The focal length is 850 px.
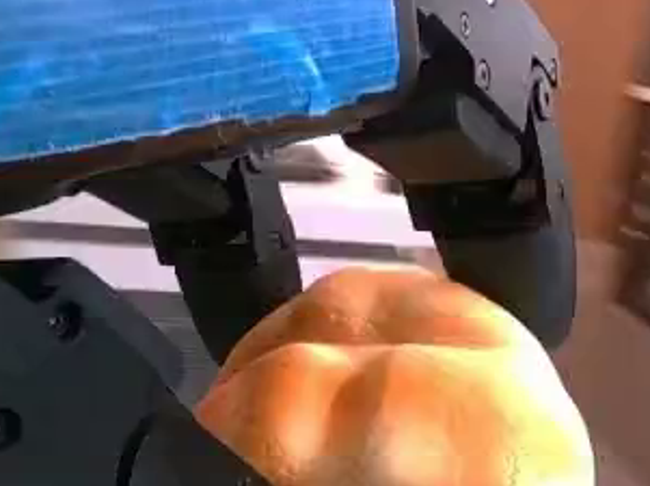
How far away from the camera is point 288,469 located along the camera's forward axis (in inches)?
5.09

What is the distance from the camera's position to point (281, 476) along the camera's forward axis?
129 millimetres

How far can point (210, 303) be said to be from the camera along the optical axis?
0.584 ft

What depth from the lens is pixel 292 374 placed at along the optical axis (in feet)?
0.450

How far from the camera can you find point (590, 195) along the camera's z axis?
3775mm

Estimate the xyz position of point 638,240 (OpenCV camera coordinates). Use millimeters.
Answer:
(1250, -9, 3289)

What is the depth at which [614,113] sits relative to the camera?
3.666 metres

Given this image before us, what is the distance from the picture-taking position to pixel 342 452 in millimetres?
128

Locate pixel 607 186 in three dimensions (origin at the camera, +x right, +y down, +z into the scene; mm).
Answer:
(1279, -254, 3740)

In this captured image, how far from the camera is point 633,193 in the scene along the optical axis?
3.361 meters

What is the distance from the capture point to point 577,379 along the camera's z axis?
2.582 m
